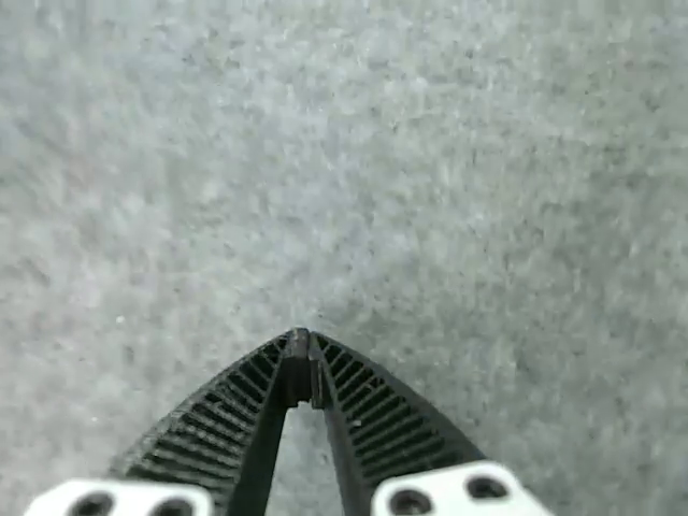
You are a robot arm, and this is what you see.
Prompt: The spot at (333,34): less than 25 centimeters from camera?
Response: Yes

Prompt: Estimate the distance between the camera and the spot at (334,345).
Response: 11.5 centimeters

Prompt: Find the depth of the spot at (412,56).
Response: 13.3 centimeters

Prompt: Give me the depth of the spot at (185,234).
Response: 13.6 centimeters

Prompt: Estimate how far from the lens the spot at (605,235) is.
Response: 12.8 centimeters

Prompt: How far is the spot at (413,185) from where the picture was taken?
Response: 13.2 centimeters

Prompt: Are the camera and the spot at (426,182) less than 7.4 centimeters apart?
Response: No

